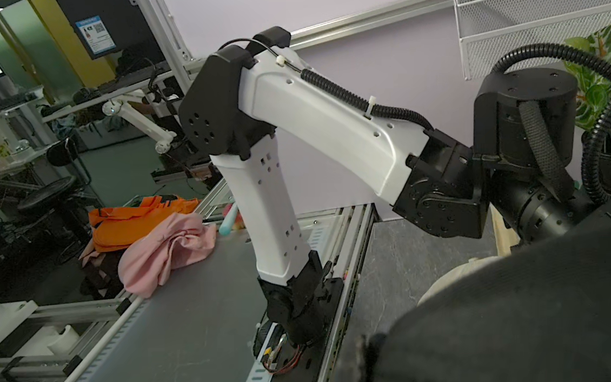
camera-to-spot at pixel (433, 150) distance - 27.0cm
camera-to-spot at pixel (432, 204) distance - 26.6cm
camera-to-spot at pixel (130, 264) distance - 89.8cm
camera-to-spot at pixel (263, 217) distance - 44.8cm
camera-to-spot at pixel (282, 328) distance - 62.8cm
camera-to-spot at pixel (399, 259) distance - 67.1cm
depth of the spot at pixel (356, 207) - 86.2cm
